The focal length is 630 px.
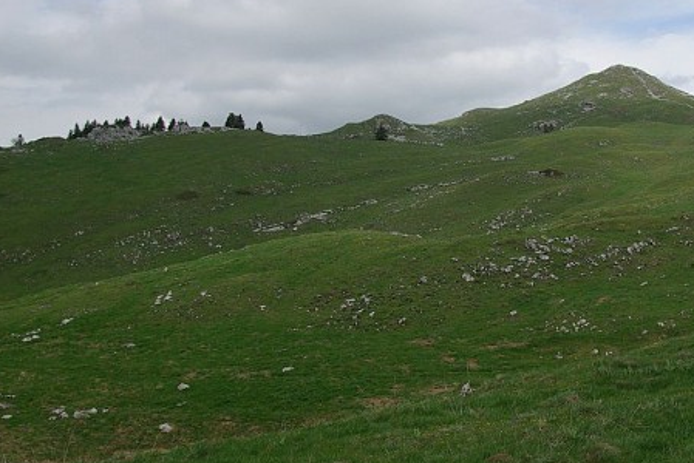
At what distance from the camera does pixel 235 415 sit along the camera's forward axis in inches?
986

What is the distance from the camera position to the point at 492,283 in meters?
36.6

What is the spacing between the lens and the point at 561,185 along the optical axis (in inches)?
2672

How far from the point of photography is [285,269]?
148 ft

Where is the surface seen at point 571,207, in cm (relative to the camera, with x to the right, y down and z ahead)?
(2237, -228, 6083)

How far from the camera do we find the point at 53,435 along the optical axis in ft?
82.1

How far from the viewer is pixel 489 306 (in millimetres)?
34062

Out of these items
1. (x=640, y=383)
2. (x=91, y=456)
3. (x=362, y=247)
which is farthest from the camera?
(x=362, y=247)

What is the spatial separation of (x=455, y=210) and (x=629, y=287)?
3653cm

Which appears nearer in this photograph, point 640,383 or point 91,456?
point 640,383

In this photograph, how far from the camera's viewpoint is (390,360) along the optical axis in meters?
29.1

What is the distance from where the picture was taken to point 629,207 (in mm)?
48410

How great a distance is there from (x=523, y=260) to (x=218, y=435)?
857 inches

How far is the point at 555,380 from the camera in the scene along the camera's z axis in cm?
2075

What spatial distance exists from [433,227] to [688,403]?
49539mm

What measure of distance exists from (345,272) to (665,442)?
29.3m

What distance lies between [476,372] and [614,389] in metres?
8.38

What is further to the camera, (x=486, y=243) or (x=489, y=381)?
(x=486, y=243)

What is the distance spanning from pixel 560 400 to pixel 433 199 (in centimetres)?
5821

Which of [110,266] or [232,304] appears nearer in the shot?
[232,304]

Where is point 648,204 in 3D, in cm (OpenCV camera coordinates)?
(2487, -210, 4943)

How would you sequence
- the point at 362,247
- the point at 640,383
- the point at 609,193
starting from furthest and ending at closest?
1. the point at 609,193
2. the point at 362,247
3. the point at 640,383

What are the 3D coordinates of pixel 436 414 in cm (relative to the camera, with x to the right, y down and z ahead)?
(270, 537, 1896)
